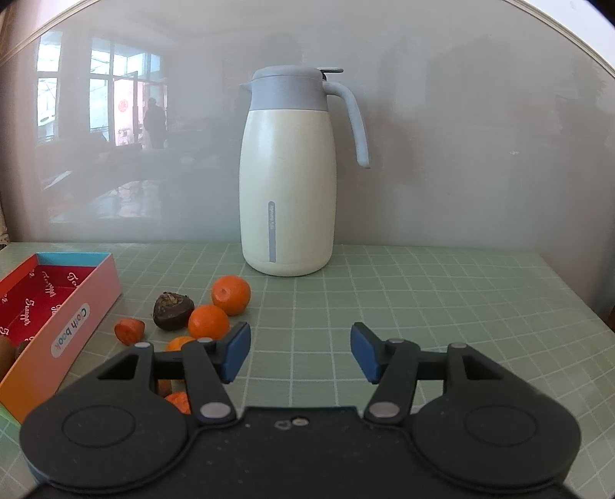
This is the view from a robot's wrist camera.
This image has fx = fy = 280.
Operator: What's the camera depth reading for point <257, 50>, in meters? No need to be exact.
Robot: Around 0.35 meters.
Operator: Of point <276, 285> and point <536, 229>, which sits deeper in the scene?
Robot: Point <536, 229>.
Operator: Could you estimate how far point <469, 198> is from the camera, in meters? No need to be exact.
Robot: Around 0.44 meters.
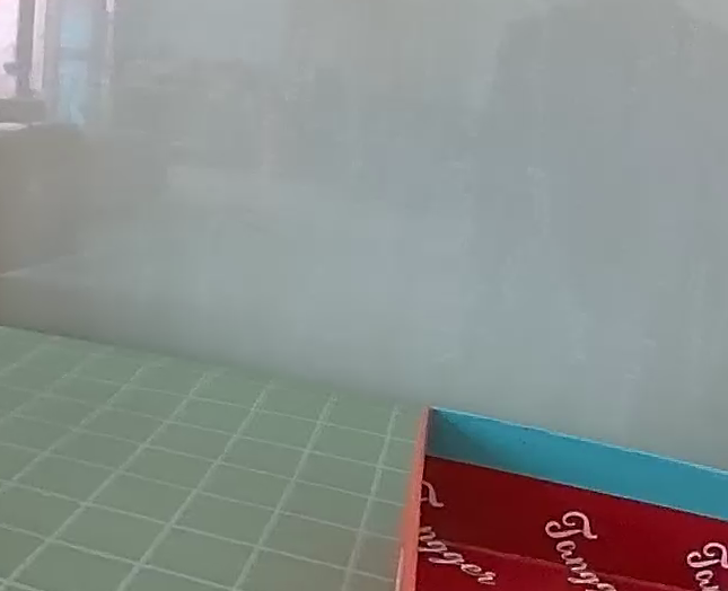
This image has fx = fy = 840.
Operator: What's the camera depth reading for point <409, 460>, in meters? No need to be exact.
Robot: Around 0.42 meters.
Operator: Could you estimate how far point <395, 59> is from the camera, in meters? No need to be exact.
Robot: Around 0.51 meters.
